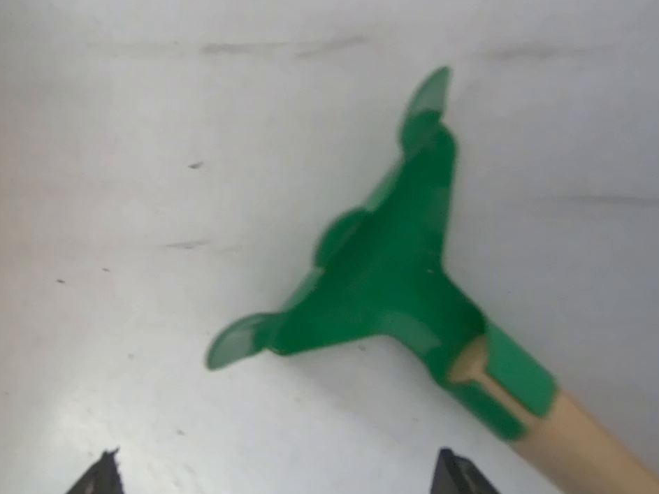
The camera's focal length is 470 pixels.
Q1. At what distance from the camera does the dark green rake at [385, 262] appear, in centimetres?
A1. Around 12 cm.

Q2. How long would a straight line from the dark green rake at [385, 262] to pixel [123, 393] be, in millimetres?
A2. Around 83 mm.

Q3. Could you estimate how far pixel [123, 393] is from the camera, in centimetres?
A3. Around 13 cm.

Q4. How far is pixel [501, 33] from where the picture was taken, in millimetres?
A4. Around 120 mm.

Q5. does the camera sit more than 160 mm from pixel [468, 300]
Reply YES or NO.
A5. NO.

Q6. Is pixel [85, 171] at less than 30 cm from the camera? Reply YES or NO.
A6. YES.

